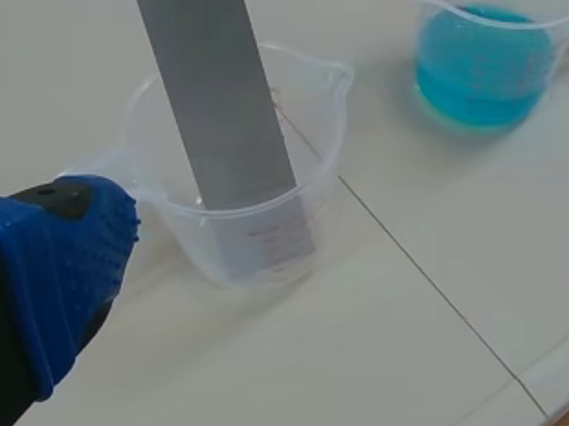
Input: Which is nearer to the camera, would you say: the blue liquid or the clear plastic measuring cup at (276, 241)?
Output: the clear plastic measuring cup
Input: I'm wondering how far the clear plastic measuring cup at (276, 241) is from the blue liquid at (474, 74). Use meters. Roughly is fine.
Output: ~0.14 m
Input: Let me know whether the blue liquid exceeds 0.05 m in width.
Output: yes
